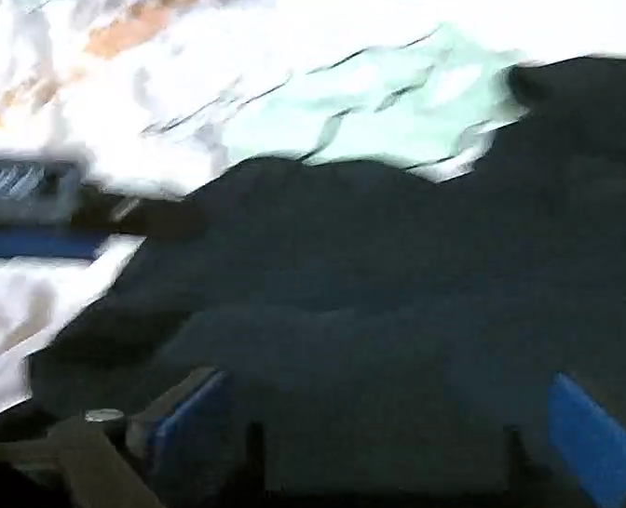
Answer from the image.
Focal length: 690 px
**How much further from the camera does the spot at x=88, y=6 appear to be than the hoodie at pixel x=618, y=264 in metres? Digits only.**
0.523

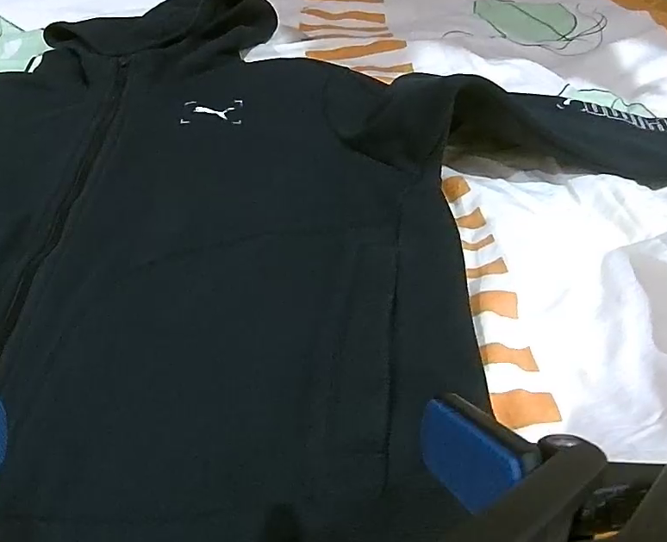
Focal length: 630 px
**How much further from the camera does the spot at x=304, y=291 appear to be than the spot at x=532, y=419 in metres? Digits only.**
0.051

